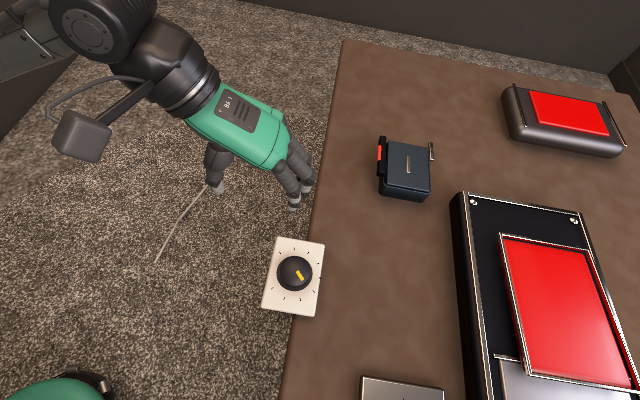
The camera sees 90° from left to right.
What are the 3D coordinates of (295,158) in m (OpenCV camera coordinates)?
(-0.026, -0.044, 0.343)

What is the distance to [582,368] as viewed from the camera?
0.47 metres

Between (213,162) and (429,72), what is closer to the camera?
(213,162)

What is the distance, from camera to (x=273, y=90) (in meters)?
1.90

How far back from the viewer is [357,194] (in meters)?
0.67

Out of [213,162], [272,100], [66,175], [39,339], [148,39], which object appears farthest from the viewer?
[272,100]

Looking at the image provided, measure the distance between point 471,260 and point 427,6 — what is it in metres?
2.23

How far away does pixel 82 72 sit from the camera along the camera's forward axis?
1.79 m

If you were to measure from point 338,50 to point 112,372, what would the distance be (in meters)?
2.10

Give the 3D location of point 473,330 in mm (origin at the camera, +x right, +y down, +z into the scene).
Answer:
(241, 205, 509)

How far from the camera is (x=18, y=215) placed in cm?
132.8

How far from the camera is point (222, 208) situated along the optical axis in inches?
57.38

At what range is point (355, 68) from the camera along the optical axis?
2.934 feet

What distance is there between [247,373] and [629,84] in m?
2.98

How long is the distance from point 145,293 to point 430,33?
242.9 centimetres

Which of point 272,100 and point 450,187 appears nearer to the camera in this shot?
point 450,187

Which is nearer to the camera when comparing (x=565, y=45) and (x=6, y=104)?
(x=6, y=104)

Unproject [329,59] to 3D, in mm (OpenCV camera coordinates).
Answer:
(62, -922, 2122)

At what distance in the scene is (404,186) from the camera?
0.64 metres

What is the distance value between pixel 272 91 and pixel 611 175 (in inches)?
62.74

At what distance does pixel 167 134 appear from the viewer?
1.64 meters

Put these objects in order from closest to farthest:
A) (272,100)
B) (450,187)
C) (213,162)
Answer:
(213,162) → (450,187) → (272,100)

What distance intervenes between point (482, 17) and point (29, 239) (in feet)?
9.28
